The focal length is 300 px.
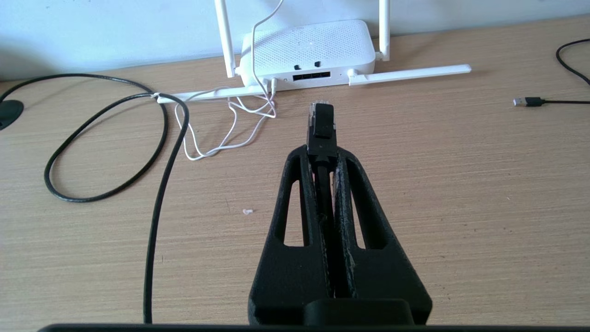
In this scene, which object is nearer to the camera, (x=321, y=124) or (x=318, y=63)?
(x=321, y=124)

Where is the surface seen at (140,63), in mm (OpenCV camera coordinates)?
(-267, -188, 520)

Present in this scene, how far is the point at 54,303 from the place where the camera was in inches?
11.63

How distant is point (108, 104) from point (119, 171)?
14.8 centimetres

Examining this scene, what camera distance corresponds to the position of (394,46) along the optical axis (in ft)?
1.569

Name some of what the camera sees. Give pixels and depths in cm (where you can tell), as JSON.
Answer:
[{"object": "clear-tipped connector", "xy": [319, 120]}, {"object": "router", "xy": [309, 52], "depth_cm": 43.7}, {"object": "ethernet cable", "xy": [162, 186]}]

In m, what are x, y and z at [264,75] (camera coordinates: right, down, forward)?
(-0.042, -0.135, 0.423)

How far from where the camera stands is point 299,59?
43.0 centimetres

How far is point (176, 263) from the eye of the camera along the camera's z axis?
0.310m

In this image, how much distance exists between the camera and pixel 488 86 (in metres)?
0.406

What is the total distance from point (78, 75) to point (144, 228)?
0.362 meters

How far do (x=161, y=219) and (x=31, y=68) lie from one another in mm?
422

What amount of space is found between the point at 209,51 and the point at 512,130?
0.456 meters

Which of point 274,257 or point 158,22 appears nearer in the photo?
point 274,257

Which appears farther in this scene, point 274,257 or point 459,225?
point 459,225

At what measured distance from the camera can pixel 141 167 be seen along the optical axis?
0.384 m

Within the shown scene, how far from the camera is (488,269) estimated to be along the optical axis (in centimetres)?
27.3

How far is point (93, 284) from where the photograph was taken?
0.993ft
